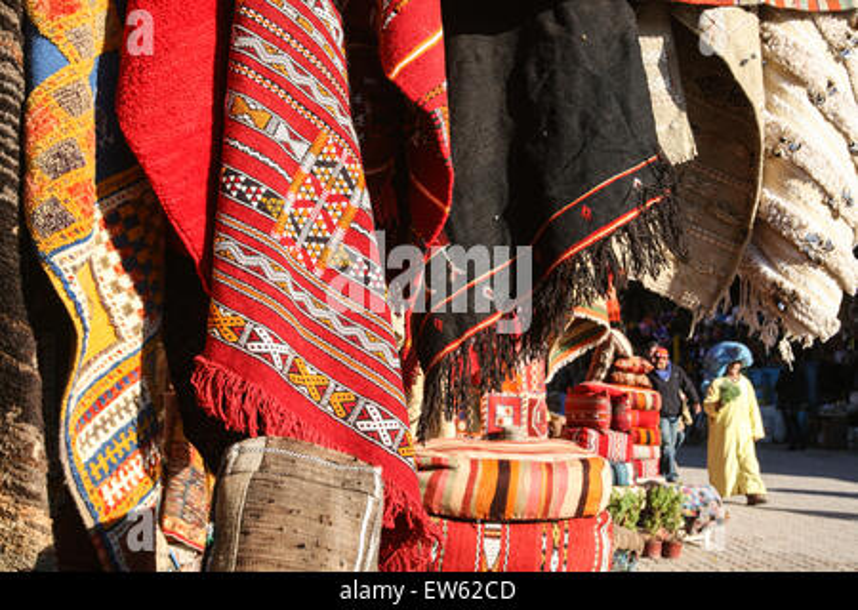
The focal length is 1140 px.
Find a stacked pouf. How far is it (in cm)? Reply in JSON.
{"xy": [517, 506], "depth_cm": 373.0}
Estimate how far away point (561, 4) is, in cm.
244.1
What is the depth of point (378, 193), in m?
2.529
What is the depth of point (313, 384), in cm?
206.7
